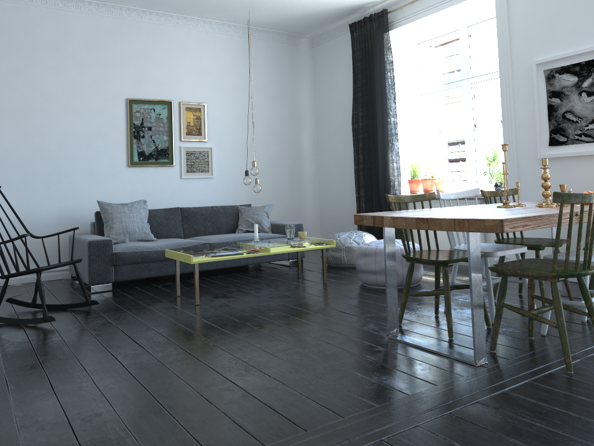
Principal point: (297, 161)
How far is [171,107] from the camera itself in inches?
250

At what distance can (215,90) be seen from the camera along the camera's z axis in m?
6.71

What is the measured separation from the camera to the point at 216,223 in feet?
20.0

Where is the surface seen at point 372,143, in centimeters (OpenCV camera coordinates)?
(93, -23, 631)

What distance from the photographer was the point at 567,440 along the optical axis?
67.7 inches

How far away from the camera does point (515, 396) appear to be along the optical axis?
2090 mm

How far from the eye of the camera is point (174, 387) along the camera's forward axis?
2.32 meters

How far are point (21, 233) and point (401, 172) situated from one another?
14.3 ft

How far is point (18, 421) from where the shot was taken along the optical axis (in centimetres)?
203

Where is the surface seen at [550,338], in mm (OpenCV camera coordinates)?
(1409, 980, 2835)

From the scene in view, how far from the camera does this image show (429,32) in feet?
20.7

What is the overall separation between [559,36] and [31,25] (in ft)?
17.4

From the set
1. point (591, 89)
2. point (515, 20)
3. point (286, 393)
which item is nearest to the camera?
point (286, 393)

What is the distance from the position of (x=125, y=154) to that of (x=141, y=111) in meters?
0.56

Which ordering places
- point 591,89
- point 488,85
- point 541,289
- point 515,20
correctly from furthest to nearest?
point 488,85, point 515,20, point 591,89, point 541,289

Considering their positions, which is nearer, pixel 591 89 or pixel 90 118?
pixel 591 89

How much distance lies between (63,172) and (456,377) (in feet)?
15.6

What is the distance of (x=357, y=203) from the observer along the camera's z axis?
21.6 ft

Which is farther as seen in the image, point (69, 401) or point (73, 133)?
point (73, 133)

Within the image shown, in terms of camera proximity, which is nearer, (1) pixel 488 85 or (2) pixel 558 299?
(2) pixel 558 299

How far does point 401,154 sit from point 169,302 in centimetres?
343

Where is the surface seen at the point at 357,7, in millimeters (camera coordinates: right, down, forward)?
(745, -1917, 6334)

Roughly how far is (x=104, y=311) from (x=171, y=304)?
0.50 meters
